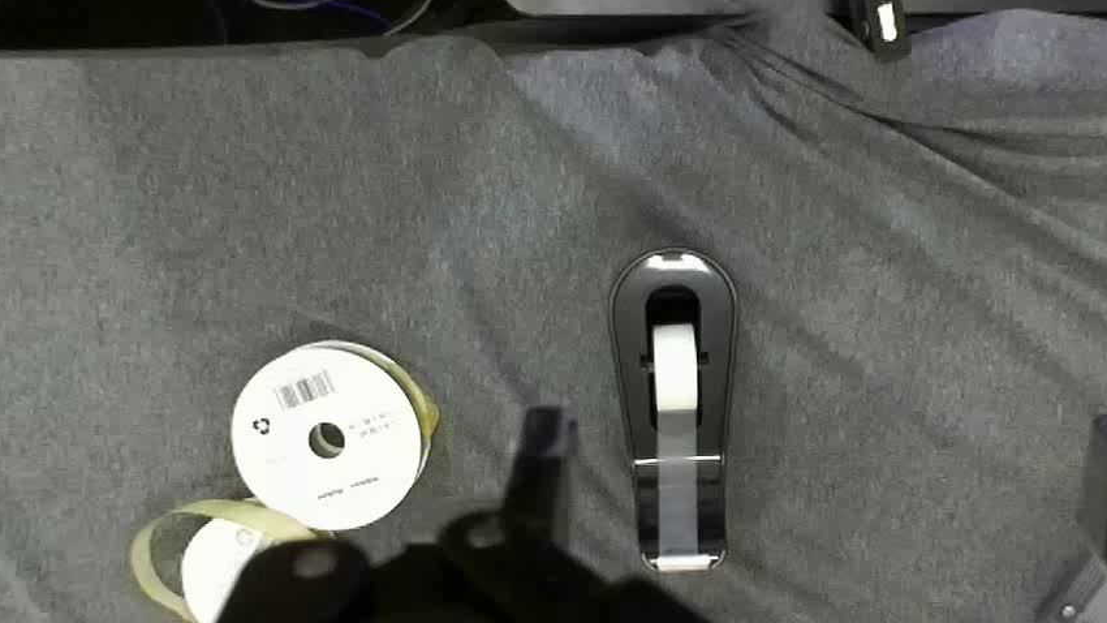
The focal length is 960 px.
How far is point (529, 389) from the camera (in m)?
0.520
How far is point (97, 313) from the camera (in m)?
0.513
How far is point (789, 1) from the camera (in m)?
0.486
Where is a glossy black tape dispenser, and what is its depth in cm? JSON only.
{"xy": [716, 408], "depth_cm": 47.2}
